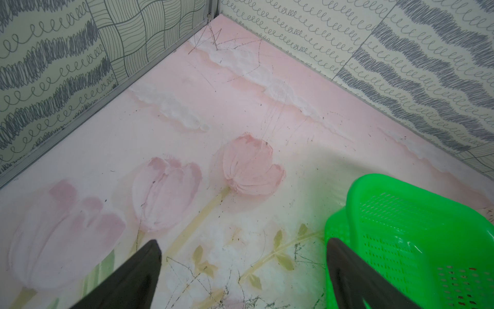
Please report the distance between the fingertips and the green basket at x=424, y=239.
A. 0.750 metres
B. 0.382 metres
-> B. 0.382 metres
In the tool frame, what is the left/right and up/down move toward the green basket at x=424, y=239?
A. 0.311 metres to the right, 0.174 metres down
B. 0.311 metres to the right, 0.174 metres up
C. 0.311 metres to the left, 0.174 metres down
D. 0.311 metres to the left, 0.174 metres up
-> A. 0.311 metres to the right, 0.174 metres down
